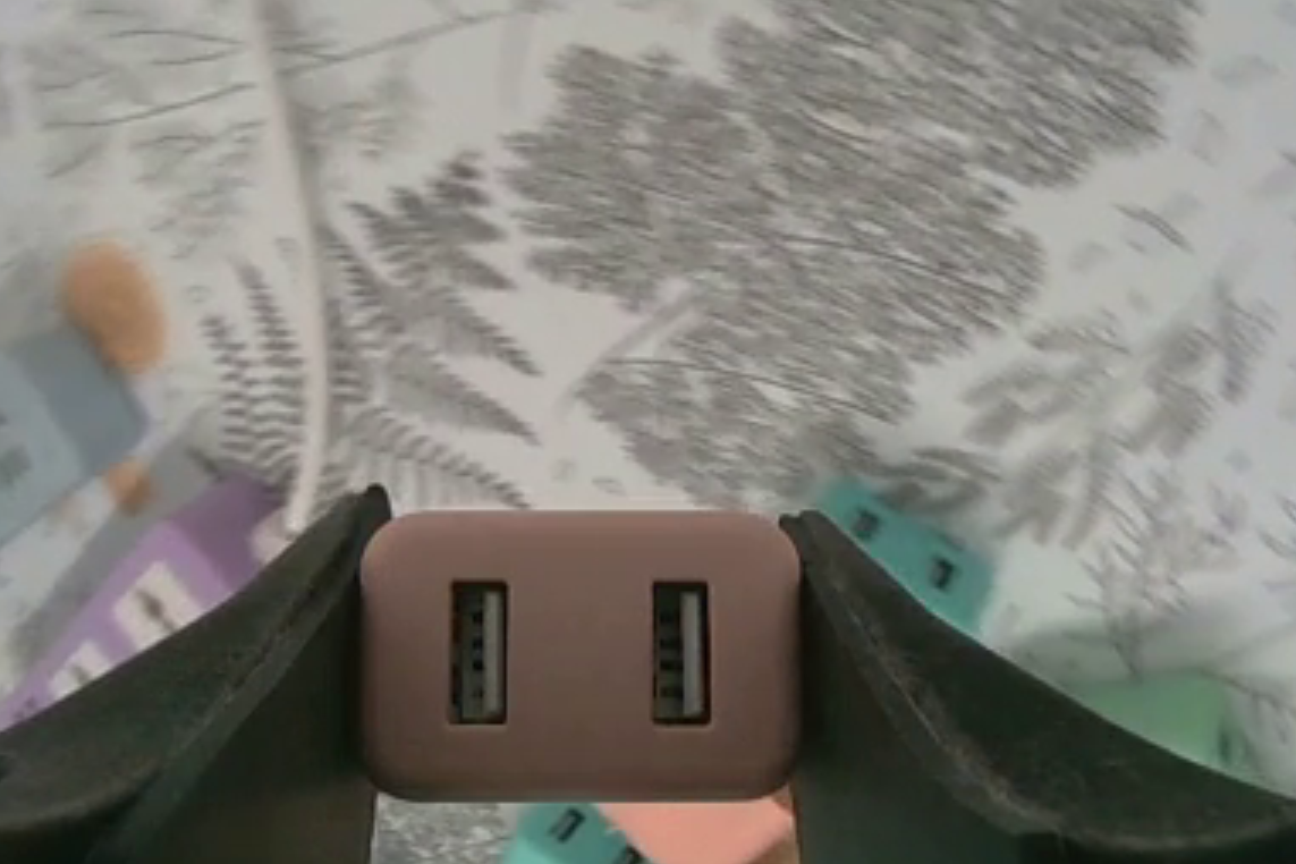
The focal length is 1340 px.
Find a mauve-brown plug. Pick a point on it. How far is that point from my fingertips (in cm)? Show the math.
Where the fingertips would meet: pixel (589, 534), depth ≈ 14.9 cm
Mauve-brown plug: pixel (579, 651), depth ≈ 11.4 cm
Ahead = object depth - fingertip depth = 11.4 - 14.9 = -3.5 cm
Right of the fingertips ≈ 0.0 cm
Down from the fingertips ≈ 0.6 cm
Straight-line distance = √(ahead² + right² + down²) = √((-3.5)² + 0.0² + 0.6²) = 3.6 cm
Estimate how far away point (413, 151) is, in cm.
31.1
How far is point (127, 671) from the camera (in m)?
0.095
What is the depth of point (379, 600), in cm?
11.6
